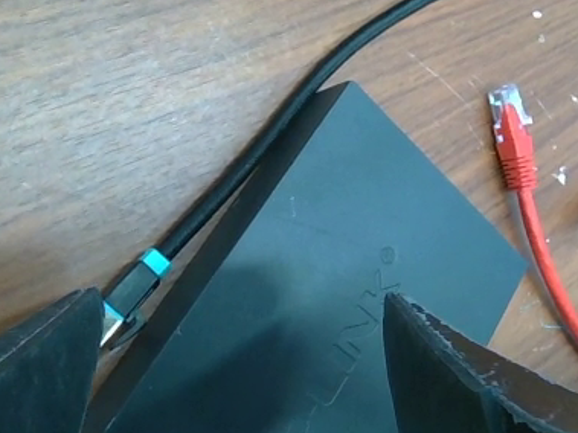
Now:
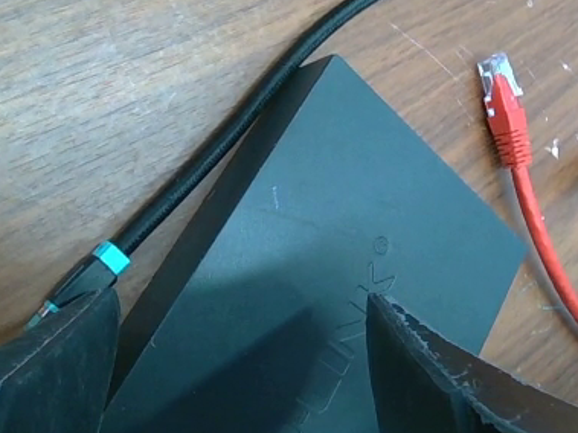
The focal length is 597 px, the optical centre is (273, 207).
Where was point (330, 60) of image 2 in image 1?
[346, 86]
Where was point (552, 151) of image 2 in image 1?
[559, 178]
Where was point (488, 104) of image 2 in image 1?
[498, 131]
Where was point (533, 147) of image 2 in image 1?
[539, 173]
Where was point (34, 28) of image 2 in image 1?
[89, 44]
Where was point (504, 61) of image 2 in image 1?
[513, 91]
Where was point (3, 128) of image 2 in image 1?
[58, 130]
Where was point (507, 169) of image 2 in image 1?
[513, 193]
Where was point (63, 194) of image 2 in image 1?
[105, 190]
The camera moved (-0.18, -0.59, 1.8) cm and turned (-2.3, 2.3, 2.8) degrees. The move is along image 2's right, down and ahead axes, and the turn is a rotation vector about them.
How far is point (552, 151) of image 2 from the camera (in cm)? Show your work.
In image 1: (559, 178)
Lens distortion: small
With the camera's turn undone = (559, 178) rotated by (2.3, -2.3, -2.8) degrees = (529, 141)
Shift in x = 529 - 552 = -23 px
Pixels from centre = 529 - 273 = 256 px
Depth = (focal length * move right - pixels from centre * move ahead) / shift = (597 * (-0.18) - 256 * 1.8) / (-23) = (-107.46 - 460.8) / (-23) = -568.26 / (-23) = 24.7 cm
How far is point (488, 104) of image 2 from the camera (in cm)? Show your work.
In image 1: (498, 131)
Lens distortion: small
With the camera's turn undone = (498, 131) rotated by (2.3, -2.3, -2.8) degrees = (468, 97)
Shift in x = 468 - 488 = -20 px
Pixels from centre = 468 - 273 = 195 px
Depth = (focal length * move right - pixels from centre * move ahead) / shift = (597 * (-0.18) - 195 * 1.8) / (-20) = (-107.46 - 351) / (-20) = -458.46 / (-20) = 22.9 cm
